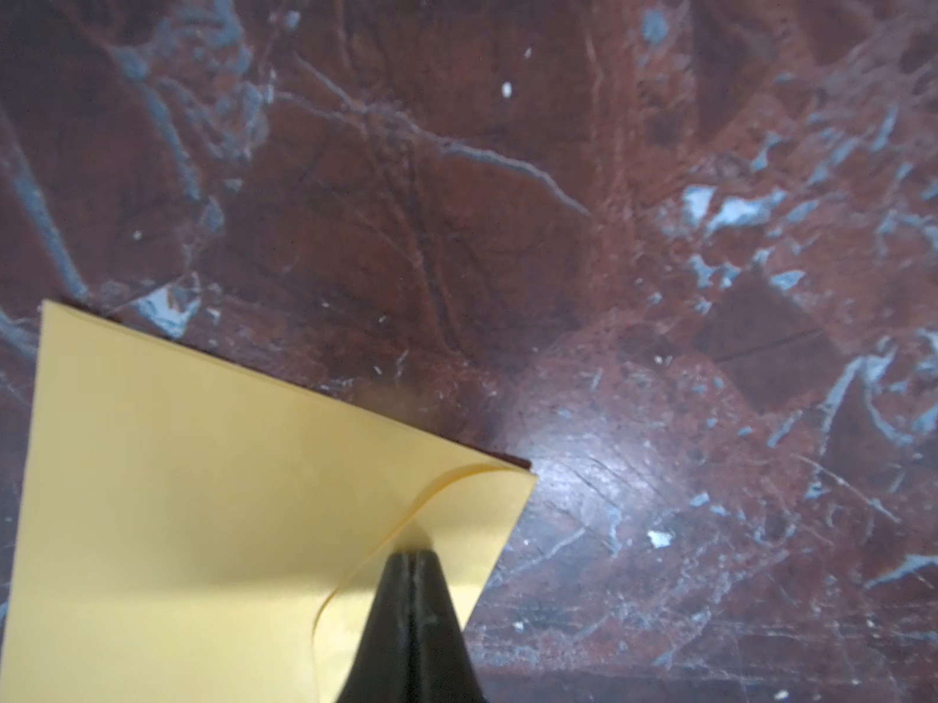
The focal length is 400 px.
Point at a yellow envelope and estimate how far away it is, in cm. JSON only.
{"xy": [225, 499], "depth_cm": 9.2}
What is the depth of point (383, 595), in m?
0.080
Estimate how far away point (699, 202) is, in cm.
7.7
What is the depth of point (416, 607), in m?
0.076
